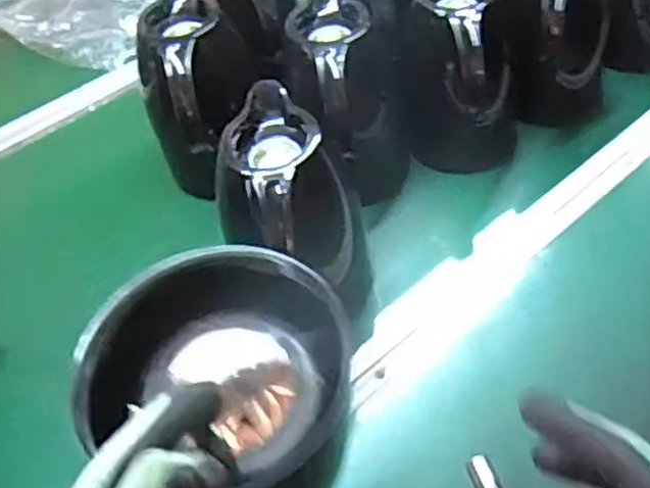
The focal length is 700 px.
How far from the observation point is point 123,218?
953 mm

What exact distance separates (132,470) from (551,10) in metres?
0.573

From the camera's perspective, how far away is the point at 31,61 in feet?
3.583

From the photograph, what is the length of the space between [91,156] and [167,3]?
0.294 metres

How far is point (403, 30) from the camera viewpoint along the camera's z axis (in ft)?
2.361

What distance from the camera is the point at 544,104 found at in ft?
2.580

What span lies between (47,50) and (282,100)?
558 millimetres

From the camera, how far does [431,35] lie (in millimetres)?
718

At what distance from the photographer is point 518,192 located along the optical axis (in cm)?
78.5

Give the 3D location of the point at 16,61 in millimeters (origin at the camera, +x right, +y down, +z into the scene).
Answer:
(-440, -269, 1088)

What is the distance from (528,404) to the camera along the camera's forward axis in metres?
0.319

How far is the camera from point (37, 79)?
1.097m

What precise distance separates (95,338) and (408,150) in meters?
0.476

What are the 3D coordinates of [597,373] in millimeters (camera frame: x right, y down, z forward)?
(254, 119, 629)

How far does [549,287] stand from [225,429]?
42.9 cm

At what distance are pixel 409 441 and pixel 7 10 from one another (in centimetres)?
85.8

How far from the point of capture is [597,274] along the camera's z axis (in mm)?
691

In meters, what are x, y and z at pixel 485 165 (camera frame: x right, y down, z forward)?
(0.182, -0.088, 0.767)
